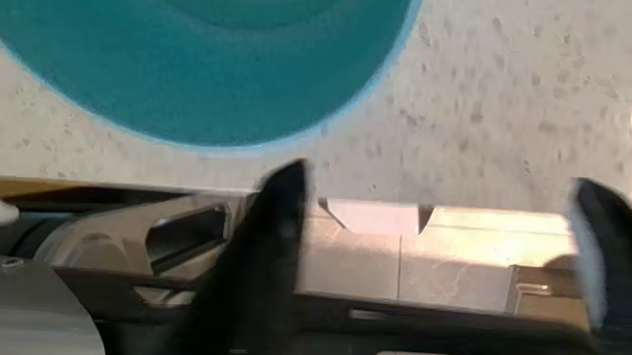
(1) So how far away from us is the spot at 385,194 in this picture? [mm]
Solution: 232 mm
(2) Report the depth value at the spot at 25,25. [mm]
Solution: 180 mm
(3) what is distance of the spot at 418,75 to the camera
[mm]
Solution: 205 mm
(4) Between the spot at 148,77 and the spot at 462,131, how far is it? [mm]
Solution: 103 mm
(5) Estimate the camera's range to the spot at 241,26. [mm]
Solution: 202 mm
(6) Checking: how far is the spot at 327,101 from my camera right now? [mm]
Solution: 170 mm
